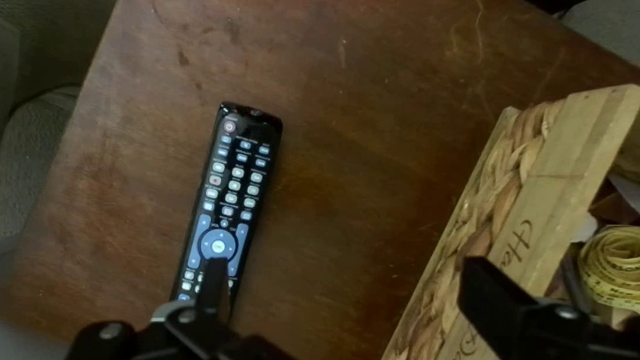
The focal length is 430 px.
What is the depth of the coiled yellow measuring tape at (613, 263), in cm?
33.0
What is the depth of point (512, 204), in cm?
28.1
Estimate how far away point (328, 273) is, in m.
0.356
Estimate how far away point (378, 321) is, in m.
0.366
